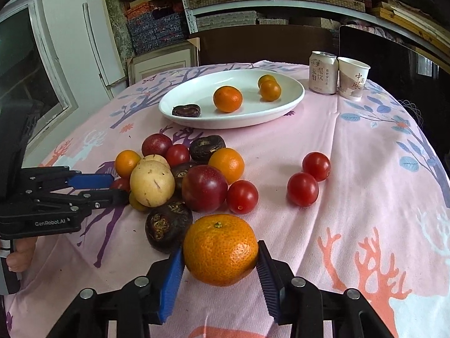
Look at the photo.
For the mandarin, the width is 44mm.
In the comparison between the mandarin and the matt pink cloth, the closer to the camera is the mandarin.
